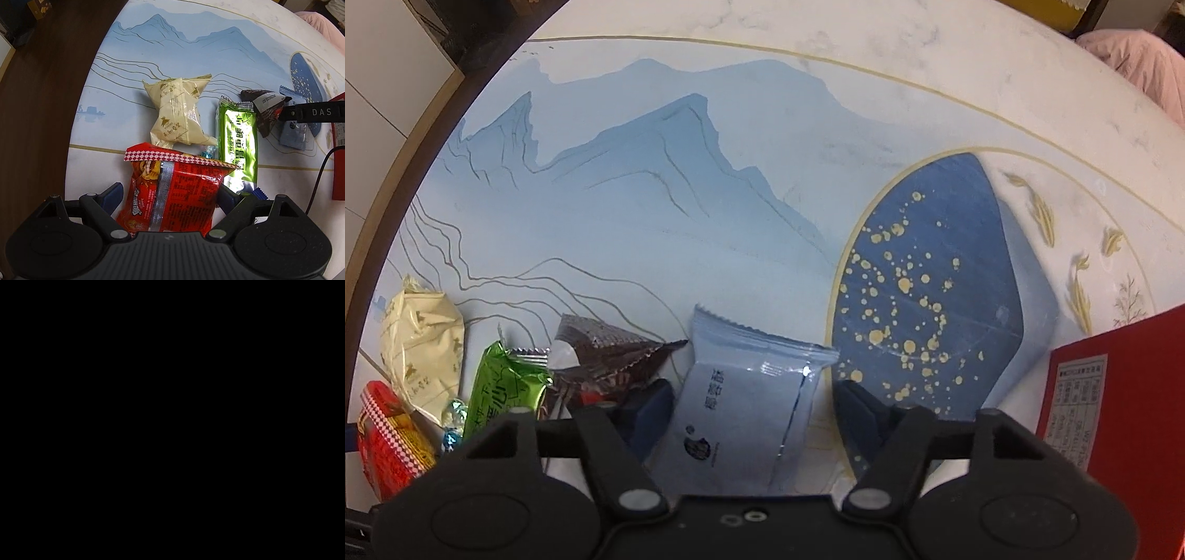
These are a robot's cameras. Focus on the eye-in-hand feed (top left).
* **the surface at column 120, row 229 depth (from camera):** 6 cm
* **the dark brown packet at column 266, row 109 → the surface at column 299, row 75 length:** 17 cm
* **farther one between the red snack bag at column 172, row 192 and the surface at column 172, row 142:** the surface at column 172, row 142
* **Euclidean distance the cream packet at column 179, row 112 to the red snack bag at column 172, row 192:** 7 cm
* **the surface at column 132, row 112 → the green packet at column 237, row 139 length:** 12 cm
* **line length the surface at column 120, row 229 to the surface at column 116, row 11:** 30 cm
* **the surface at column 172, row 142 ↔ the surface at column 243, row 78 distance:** 15 cm
